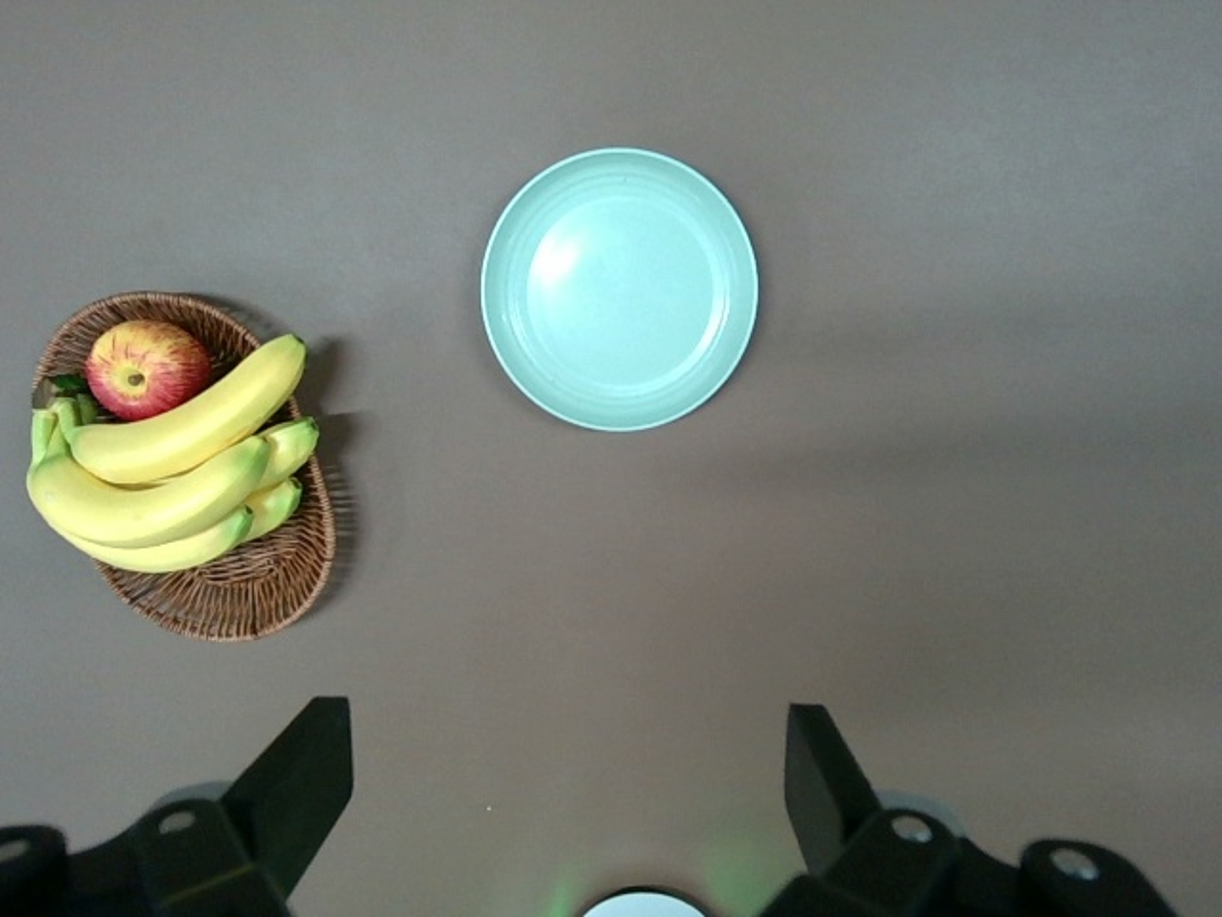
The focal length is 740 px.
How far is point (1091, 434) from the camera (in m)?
0.573
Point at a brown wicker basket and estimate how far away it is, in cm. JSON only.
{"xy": [243, 597], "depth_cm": 60.6}
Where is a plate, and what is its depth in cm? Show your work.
Position in the image: (621, 285)
Edges: (619, 148), (619, 430)
Span in pixels = 430 - 148 = 282 px
Physical span ≈ 19.9 cm
Distance = focal length × physical span / span in pixels = 740 × 19.9 / 282 = 52.2 cm
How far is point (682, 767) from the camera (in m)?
0.654
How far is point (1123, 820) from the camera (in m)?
0.657
